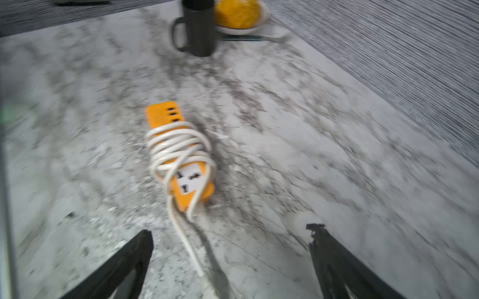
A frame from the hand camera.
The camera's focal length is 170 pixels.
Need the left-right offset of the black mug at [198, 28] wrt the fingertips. 0.082 m left.
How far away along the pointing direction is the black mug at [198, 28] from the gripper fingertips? Approx. 0.380 m.
